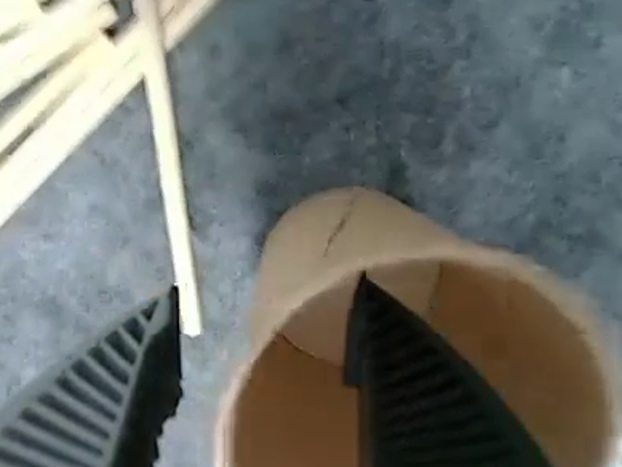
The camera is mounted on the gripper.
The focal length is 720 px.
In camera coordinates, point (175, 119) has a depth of 197 mm.
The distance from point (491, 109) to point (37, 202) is 130 mm.
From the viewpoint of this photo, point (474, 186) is 206 mm away.
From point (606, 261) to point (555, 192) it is 26 mm.
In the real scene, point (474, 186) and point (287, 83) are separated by 60 mm, point to point.
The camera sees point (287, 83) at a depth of 194 mm.
